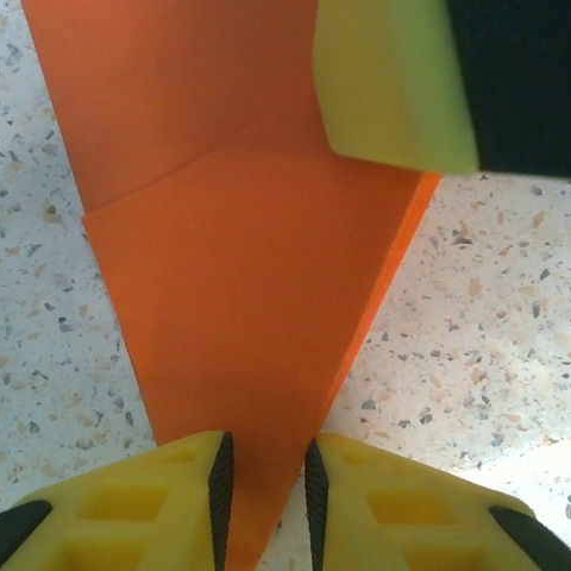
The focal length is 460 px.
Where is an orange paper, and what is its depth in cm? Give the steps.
Pixel: (248, 244)
Endpoints: (110, 293), (435, 185)
Size in pixels = sqrt((435 - 110)^2 + (293 - 185)^2) = 342 px
True size ≈ 7.5 cm
Depth = focal length * true size / size in pixels = 460 * 7.5 / 342 = 10.1 cm
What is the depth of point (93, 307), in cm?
10.2
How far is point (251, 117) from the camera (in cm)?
10.2
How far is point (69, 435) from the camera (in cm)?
9.9
